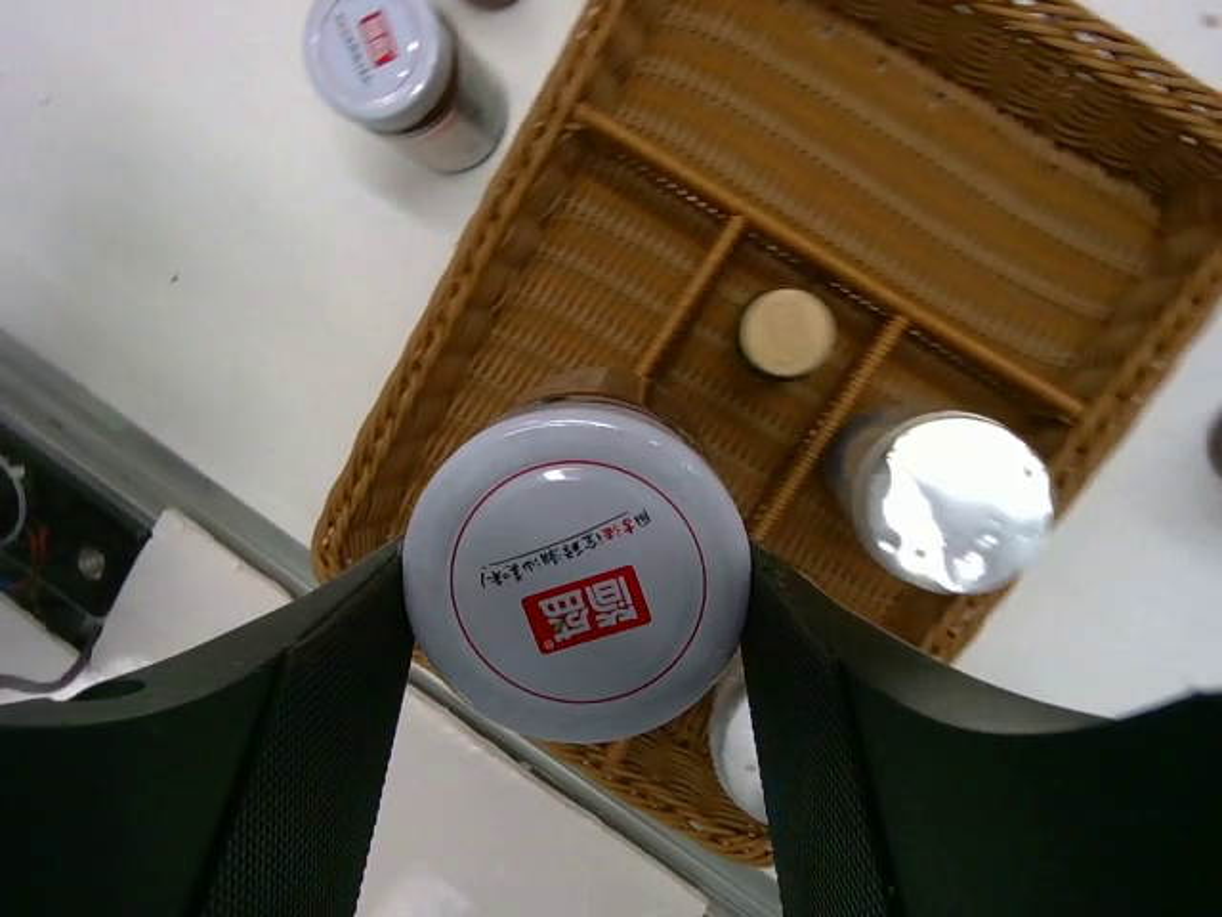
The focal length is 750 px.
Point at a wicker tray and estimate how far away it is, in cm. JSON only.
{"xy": [986, 176], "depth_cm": 35.6}
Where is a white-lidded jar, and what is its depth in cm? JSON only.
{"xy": [388, 62], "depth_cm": 30.8}
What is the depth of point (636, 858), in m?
0.44
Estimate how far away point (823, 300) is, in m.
0.38
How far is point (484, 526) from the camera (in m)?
0.13
